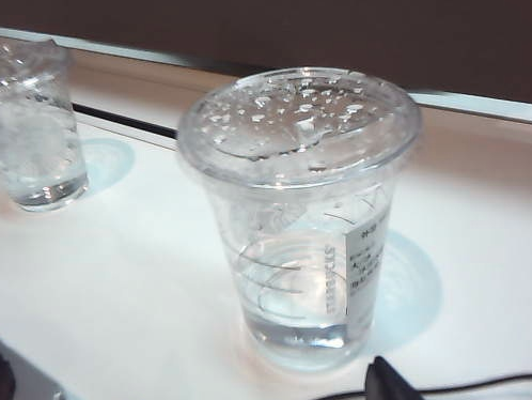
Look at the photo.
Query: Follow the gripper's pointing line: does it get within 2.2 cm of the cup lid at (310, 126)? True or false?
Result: false
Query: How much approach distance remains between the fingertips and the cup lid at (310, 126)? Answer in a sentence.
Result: The fingertips would draw level with the cup lid at (310, 126) after a forward move of 10.9 cm.
